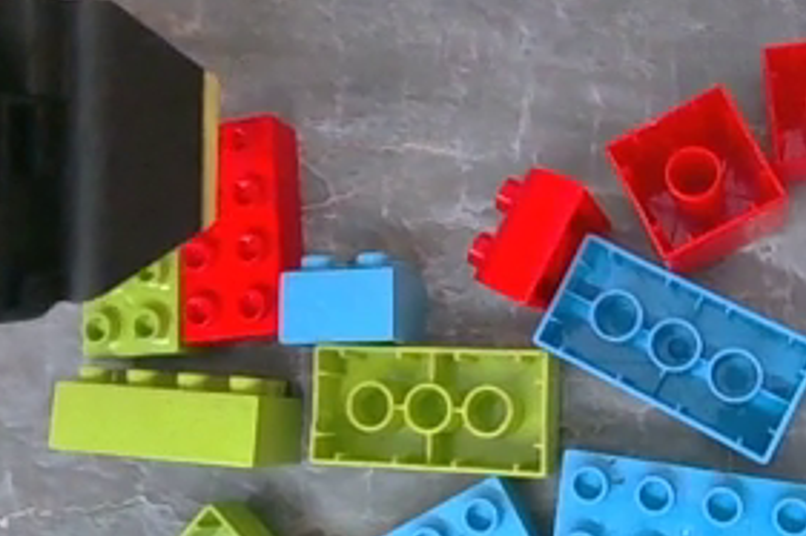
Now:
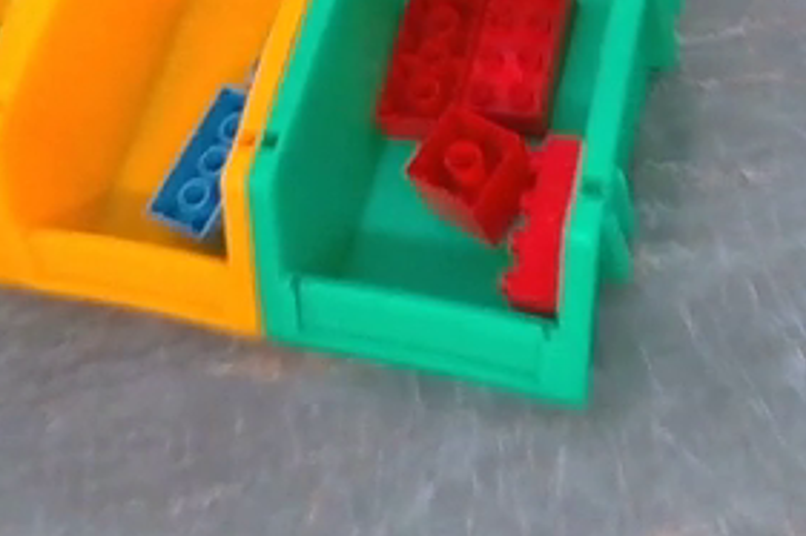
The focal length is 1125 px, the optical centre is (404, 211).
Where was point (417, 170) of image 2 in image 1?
out of view
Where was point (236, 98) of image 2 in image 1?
out of view
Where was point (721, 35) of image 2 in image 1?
out of view
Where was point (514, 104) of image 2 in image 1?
out of view
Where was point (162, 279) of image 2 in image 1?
out of view
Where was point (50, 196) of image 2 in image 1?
out of view
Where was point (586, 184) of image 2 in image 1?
out of view
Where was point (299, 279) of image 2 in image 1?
out of view
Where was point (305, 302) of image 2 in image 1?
out of view
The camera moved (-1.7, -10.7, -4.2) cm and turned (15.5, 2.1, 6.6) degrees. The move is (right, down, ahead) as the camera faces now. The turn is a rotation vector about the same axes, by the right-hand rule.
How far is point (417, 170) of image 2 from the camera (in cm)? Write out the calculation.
In image 1: out of view, so can't triangulate
Estimated depth ≈ 40.8 cm
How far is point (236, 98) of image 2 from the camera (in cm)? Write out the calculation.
In image 1: out of view, so can't triangulate
Estimated depth ≈ 47.1 cm
